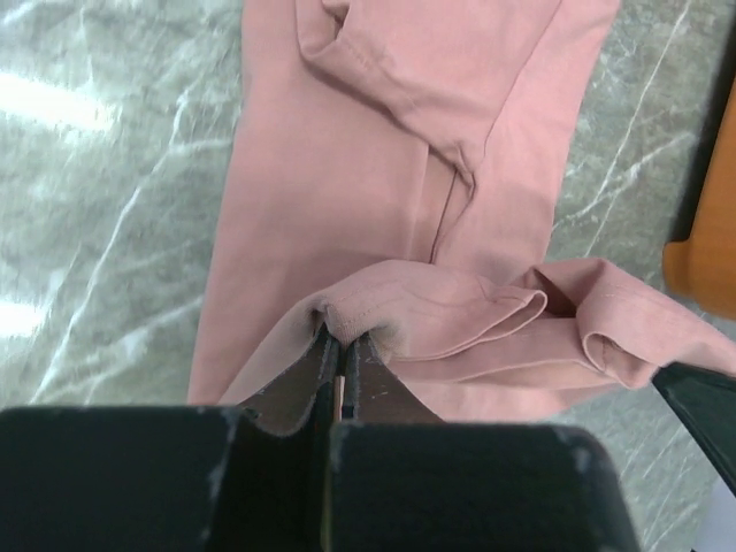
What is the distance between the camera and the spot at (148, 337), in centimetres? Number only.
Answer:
21.9
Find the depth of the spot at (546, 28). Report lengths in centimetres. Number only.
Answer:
27.1
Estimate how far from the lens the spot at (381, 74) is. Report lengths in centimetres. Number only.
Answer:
21.3
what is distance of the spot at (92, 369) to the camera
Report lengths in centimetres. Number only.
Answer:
21.1
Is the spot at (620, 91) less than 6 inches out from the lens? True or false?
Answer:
false
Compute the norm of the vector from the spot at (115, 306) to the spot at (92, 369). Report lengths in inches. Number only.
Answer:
1.3
